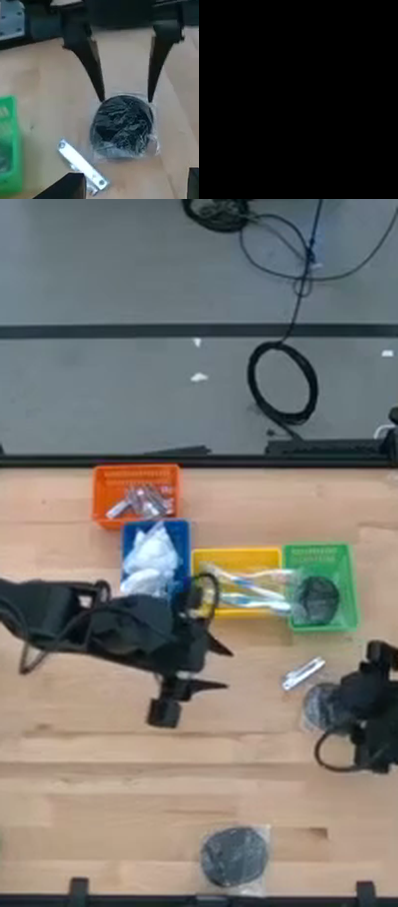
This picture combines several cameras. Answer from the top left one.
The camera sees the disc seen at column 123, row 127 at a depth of 0.353 metres.
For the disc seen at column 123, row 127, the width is 0.081 metres.
